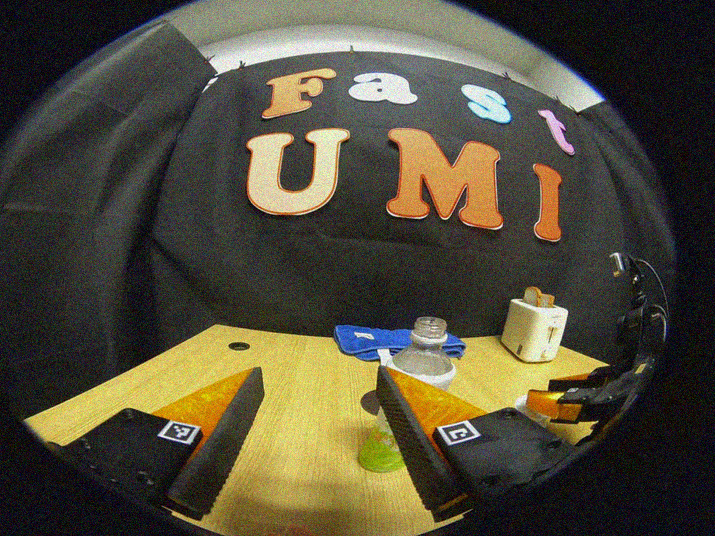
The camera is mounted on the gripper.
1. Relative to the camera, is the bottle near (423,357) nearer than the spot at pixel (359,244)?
yes
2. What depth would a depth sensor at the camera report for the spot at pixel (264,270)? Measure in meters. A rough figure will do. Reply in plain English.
The z-distance from the camera to the spot at pixel (264,270) is 0.63 m.
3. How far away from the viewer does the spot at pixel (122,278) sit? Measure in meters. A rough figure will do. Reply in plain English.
The depth of the spot at pixel (122,278) is 0.44 m.
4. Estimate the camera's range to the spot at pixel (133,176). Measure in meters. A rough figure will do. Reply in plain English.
The camera depth at the spot at pixel (133,176) is 0.43 m.
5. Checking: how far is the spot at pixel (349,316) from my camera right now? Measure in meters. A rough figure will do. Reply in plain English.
The spot at pixel (349,316) appears at a camera distance of 0.67 m.
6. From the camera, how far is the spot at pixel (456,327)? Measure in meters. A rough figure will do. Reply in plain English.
The camera depth at the spot at pixel (456,327) is 0.69 m.
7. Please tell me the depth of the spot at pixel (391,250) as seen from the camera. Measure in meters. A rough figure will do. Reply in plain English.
From the lens, the spot at pixel (391,250) is about 0.64 m away.
